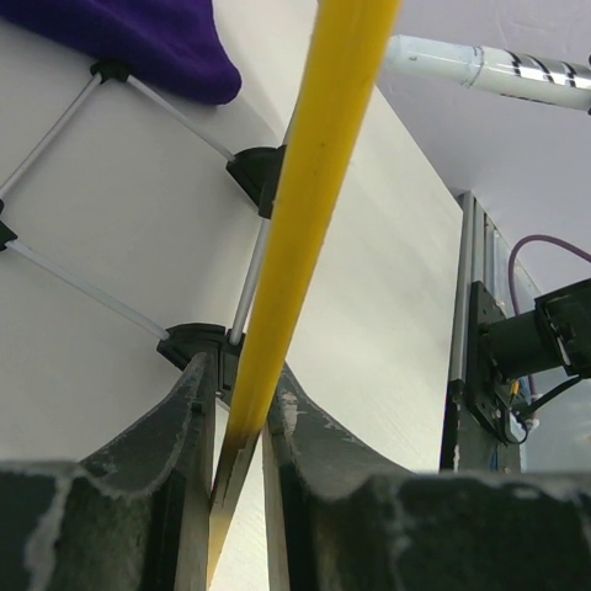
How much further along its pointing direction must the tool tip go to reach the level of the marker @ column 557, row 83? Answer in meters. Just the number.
0.041
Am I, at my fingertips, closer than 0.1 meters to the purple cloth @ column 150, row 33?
No.
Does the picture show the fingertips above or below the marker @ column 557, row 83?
Below.
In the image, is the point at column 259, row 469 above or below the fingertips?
Below.
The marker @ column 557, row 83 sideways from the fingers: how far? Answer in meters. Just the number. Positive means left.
-0.078
